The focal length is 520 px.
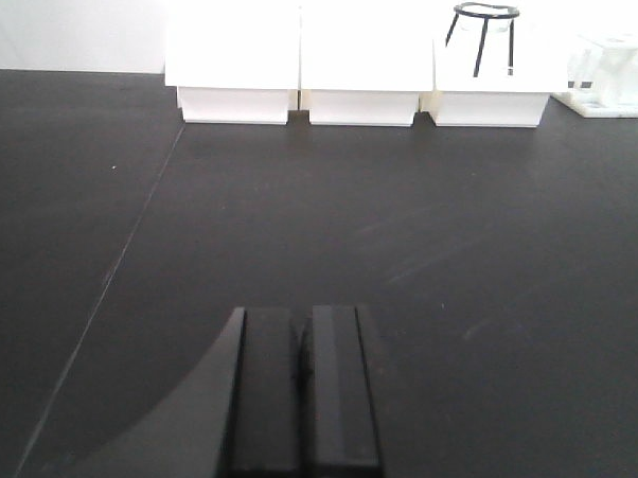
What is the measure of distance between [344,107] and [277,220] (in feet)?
0.782

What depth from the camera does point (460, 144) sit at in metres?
0.606

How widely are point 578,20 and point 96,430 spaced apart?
0.836 meters

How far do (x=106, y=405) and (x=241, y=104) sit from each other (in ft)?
1.365

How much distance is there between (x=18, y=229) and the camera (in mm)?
417

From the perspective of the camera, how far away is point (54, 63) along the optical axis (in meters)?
0.773

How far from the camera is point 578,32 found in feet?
2.484

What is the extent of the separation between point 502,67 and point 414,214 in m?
0.324

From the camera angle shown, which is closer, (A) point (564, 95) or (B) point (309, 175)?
(B) point (309, 175)

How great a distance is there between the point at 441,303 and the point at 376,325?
5.4 cm

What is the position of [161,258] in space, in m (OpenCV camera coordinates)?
(-0.120, 0.015, 0.395)

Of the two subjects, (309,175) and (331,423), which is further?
(309,175)

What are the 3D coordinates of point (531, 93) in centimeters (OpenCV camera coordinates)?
(25.0, -17.2, 62.2)

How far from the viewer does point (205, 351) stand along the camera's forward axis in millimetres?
319

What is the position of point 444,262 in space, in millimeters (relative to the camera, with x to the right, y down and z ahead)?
(97, 18, 409)

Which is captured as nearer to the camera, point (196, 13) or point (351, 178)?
point (351, 178)

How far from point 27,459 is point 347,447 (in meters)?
0.245

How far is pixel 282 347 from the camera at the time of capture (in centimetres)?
10.1

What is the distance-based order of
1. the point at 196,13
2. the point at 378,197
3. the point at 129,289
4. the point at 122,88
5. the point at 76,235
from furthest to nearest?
the point at 122,88, the point at 196,13, the point at 378,197, the point at 76,235, the point at 129,289

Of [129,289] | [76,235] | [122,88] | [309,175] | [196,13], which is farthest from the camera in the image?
[122,88]

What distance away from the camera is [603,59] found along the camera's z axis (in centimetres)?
70.4

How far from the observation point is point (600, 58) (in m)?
0.704

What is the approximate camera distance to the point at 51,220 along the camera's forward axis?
431 mm
